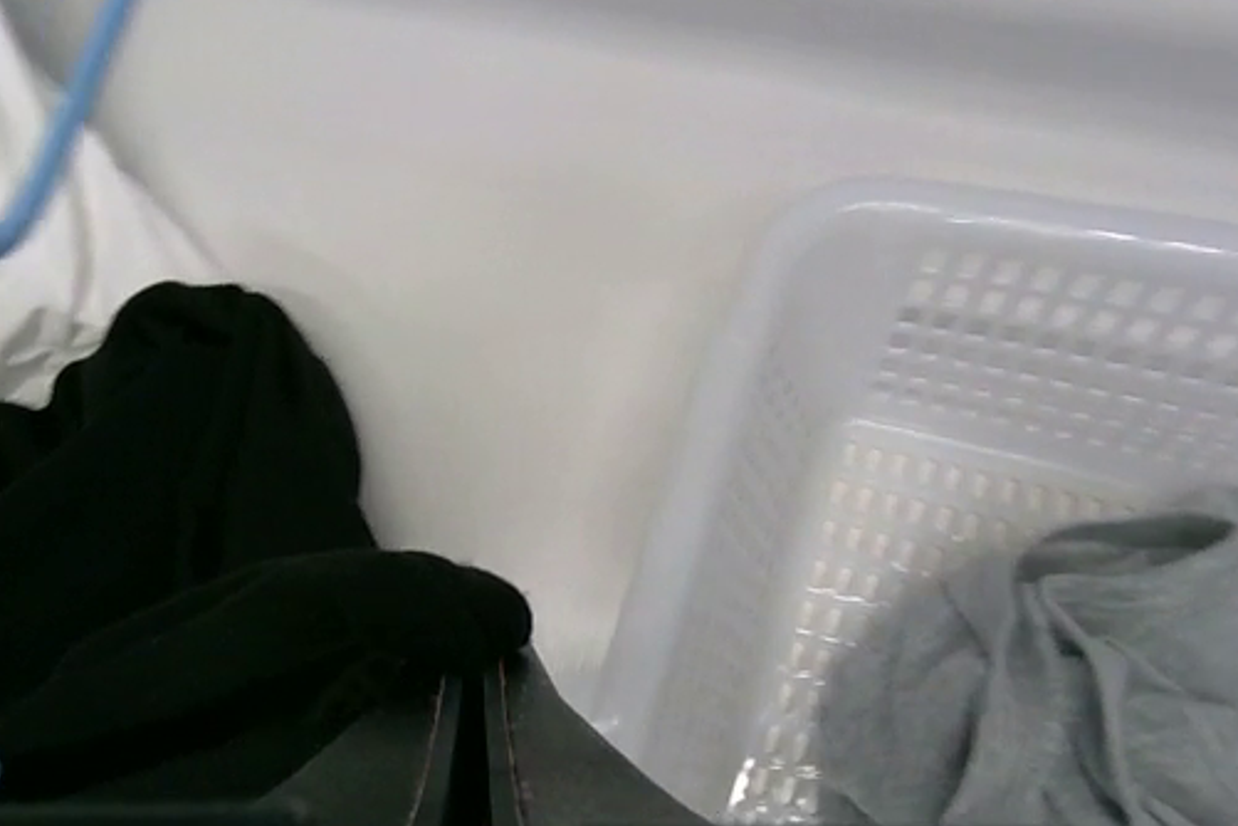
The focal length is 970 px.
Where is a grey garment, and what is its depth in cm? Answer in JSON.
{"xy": [1076, 688], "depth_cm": 26.4}
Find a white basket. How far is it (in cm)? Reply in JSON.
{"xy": [950, 369], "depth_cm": 33.1}
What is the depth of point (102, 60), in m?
0.497
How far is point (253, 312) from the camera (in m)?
0.413
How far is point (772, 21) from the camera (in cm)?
41.9
